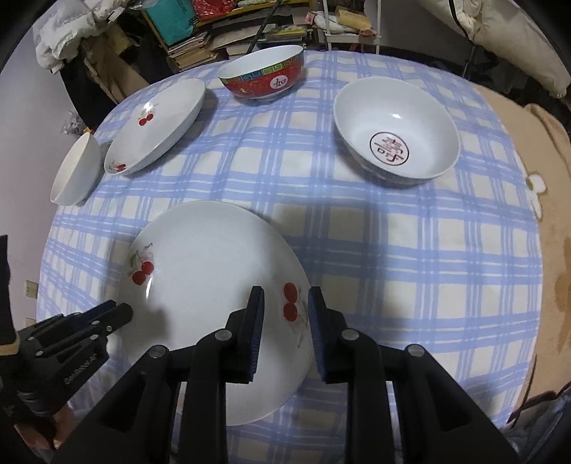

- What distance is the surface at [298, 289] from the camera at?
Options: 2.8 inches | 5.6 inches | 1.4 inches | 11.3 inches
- 5.6 inches
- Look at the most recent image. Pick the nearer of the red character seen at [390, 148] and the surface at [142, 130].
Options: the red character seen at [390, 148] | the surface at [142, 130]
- the red character seen at [390, 148]
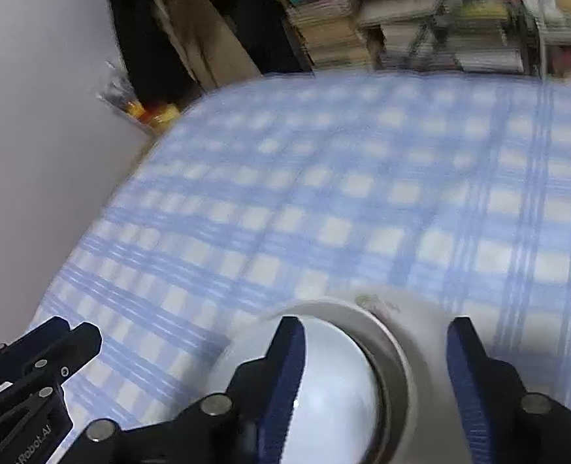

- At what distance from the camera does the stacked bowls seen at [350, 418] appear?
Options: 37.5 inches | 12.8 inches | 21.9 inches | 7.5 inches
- 7.5 inches
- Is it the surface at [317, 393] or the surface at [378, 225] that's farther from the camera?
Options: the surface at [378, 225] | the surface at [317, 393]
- the surface at [378, 225]
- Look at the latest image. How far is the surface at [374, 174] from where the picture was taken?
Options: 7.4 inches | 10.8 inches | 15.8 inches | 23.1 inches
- 15.8 inches
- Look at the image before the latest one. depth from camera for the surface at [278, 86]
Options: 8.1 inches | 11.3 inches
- 8.1 inches
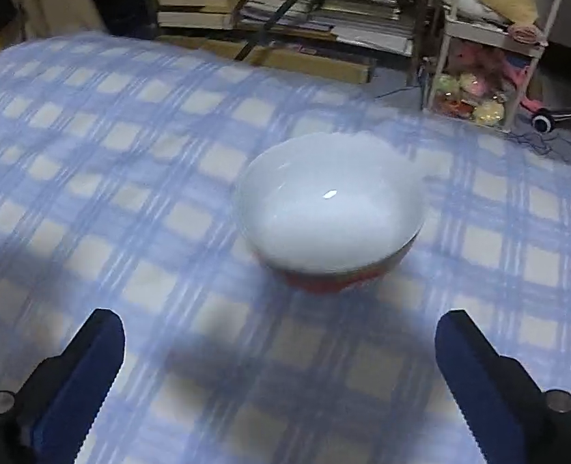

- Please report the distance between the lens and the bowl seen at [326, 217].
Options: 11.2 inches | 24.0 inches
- 11.2 inches
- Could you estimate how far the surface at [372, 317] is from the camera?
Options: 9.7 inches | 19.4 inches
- 9.7 inches
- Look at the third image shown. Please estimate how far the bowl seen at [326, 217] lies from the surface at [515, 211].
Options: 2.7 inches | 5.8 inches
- 5.8 inches
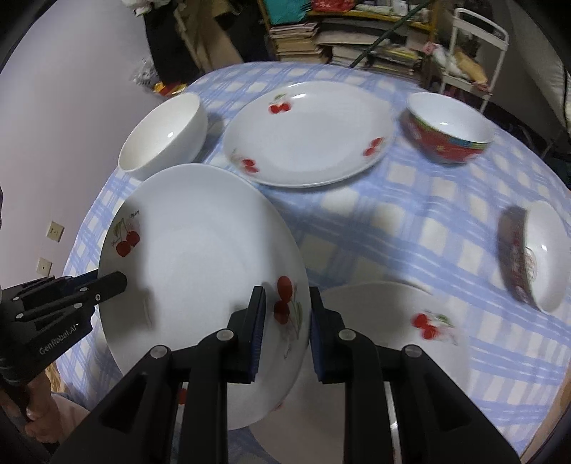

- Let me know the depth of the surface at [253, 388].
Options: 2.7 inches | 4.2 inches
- 4.2 inches
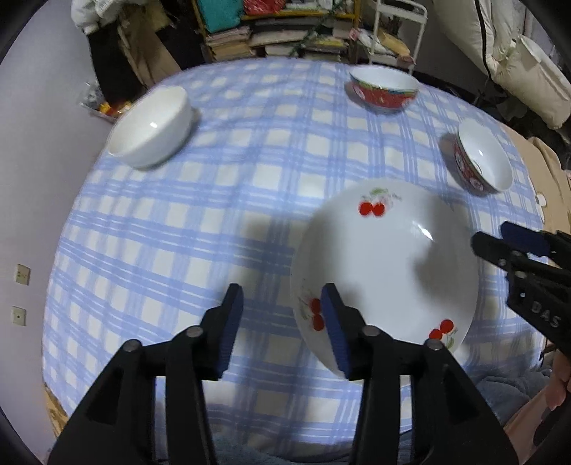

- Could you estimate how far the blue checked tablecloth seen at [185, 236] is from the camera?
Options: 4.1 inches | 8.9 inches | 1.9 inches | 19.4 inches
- 8.9 inches
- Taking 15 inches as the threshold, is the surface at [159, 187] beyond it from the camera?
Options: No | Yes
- No
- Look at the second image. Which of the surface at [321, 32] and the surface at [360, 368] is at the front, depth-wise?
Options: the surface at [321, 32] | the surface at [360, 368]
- the surface at [360, 368]
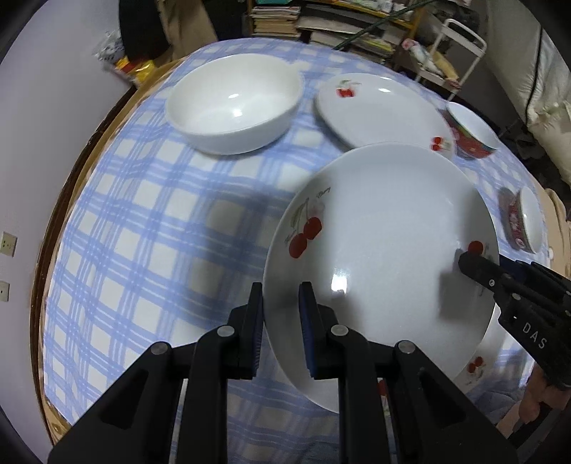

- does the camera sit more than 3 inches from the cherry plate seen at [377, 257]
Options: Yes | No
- Yes
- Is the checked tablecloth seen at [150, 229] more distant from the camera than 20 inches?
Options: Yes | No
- No
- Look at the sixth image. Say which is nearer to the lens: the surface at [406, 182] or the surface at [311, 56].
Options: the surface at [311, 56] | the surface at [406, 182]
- the surface at [406, 182]
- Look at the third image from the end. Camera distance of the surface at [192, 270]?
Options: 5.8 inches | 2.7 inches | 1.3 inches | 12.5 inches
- 5.8 inches
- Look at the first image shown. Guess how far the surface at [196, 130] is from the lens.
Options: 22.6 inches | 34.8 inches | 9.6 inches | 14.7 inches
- 9.6 inches
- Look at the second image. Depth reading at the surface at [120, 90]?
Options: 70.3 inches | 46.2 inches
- 46.2 inches
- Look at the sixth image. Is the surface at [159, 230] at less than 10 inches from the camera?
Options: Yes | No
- Yes
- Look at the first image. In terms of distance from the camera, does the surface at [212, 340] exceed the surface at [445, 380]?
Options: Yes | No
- Yes
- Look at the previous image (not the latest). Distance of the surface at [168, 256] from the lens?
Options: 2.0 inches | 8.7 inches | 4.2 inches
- 8.7 inches
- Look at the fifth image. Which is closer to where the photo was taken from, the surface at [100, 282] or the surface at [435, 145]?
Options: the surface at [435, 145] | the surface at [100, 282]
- the surface at [100, 282]
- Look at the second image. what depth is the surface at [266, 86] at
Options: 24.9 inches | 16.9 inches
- 24.9 inches
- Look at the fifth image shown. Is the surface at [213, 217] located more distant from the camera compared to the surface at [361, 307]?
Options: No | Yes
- Yes
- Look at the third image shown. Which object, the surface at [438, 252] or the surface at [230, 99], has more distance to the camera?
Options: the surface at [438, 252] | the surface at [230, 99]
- the surface at [230, 99]
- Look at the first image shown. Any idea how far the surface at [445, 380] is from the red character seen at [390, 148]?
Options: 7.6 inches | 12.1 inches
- 7.6 inches
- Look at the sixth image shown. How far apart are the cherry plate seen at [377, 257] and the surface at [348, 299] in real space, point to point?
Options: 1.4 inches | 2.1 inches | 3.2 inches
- 1.4 inches
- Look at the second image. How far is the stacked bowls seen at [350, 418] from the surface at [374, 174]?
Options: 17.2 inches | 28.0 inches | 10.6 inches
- 10.6 inches
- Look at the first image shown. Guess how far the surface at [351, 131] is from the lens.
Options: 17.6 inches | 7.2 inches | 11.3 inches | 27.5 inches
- 7.2 inches
